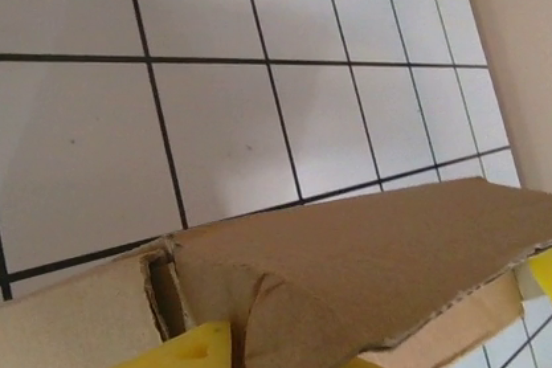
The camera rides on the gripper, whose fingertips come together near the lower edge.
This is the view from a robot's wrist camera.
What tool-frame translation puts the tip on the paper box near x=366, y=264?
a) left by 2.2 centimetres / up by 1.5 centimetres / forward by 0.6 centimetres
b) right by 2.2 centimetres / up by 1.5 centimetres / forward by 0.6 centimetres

b

